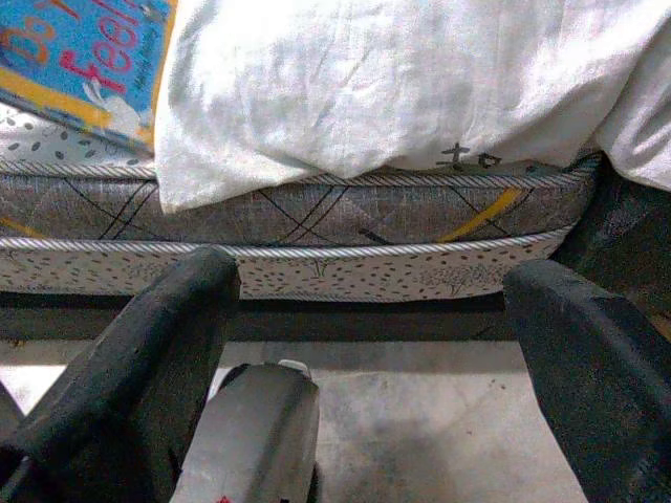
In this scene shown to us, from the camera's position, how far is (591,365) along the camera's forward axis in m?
0.070

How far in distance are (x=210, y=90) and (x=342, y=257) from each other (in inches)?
6.51

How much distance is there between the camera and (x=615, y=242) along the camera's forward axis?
0.347 m

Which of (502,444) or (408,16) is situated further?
(502,444)

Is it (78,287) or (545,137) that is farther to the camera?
(78,287)

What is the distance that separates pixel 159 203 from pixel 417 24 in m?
0.213

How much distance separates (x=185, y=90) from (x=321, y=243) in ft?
0.492

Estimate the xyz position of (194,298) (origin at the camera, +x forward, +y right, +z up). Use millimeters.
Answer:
(77, -26, -9)

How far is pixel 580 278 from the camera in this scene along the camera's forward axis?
85 mm

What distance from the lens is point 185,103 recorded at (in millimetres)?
264

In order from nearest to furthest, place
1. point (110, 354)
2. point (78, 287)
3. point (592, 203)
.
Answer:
point (110, 354) < point (592, 203) < point (78, 287)

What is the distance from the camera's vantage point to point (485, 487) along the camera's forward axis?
1.909ft

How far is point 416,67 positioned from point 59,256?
12.78 inches

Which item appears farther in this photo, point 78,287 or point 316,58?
point 78,287

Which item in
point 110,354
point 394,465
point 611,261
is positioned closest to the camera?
point 110,354

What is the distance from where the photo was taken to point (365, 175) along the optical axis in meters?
0.305

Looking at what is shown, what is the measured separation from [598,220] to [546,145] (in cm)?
11.8

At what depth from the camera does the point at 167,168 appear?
0.282 metres

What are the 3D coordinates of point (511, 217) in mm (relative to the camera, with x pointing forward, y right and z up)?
(337, 138, 25)

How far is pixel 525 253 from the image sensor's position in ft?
1.260

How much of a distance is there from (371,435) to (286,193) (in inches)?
17.11

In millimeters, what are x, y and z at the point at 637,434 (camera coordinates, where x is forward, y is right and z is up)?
(61, 43, -26)

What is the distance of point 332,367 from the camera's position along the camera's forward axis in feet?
2.117
